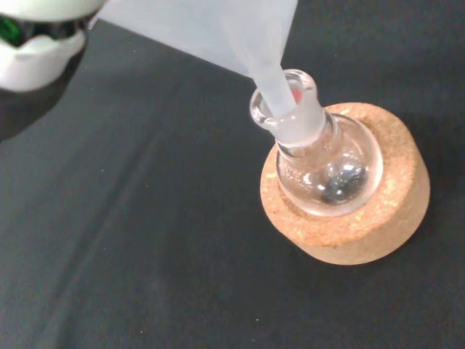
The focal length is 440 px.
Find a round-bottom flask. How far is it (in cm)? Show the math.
Location: (330, 159)
Edge pixels: (277, 170), (351, 119)
Size in the image = √((351 - 277)² + (170 - 119)²) = 90 px
True size ≈ 4.1 cm
Distance from the camera = focal length · true size / size in the image = 440 · 4.1 / 90 = 20.0 cm
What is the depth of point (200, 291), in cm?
26.0
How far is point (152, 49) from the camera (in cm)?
41.0
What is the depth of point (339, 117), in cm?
20.3
